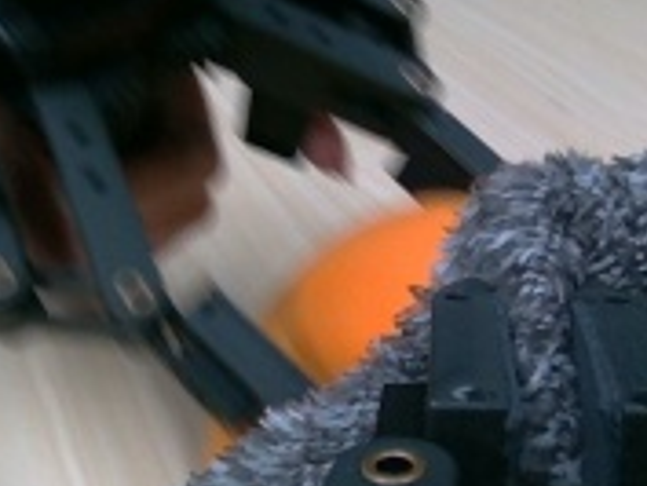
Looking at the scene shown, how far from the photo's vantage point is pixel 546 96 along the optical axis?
0.406 m

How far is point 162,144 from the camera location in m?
0.211

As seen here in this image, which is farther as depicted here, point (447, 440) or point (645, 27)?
point (645, 27)

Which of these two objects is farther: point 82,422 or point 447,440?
point 82,422

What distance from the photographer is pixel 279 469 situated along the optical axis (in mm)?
88

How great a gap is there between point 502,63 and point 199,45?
30.1 centimetres

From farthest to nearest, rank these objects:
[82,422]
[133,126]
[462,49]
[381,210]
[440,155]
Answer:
[462,49] → [381,210] → [82,422] → [133,126] → [440,155]

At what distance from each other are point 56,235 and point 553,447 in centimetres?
12.7

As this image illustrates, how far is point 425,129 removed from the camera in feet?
0.568

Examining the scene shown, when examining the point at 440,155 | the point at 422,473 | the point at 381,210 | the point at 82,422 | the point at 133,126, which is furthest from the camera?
the point at 381,210

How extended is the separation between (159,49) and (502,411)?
0.132 meters

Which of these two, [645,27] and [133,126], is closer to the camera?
[133,126]

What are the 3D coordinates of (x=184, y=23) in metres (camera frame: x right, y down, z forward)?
(-0.028, -0.046, 0.176)

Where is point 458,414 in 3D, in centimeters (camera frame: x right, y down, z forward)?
(1.2, 1.5, 6.9)

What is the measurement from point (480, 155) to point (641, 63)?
30.6 centimetres

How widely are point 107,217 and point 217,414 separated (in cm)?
4.0

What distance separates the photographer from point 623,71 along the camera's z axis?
16.61 inches

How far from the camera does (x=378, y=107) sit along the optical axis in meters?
0.179

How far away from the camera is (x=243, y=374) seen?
0.140 m

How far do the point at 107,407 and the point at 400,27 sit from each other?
0.153 m

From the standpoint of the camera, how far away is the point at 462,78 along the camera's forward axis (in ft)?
1.407

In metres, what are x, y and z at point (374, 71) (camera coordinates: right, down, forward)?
(0.012, -0.037, 0.174)

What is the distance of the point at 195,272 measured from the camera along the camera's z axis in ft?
1.034
